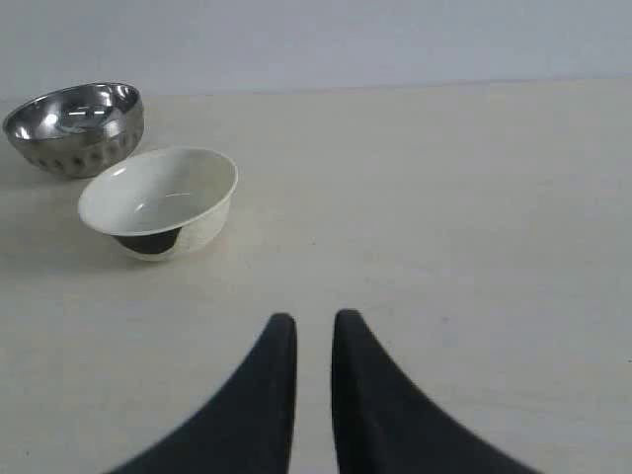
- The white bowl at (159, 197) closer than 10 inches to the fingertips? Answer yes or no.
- no
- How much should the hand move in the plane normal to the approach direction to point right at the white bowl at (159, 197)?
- left 5.7 inches, down 2.9 inches
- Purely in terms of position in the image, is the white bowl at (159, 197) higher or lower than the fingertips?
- higher
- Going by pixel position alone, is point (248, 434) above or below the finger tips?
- below
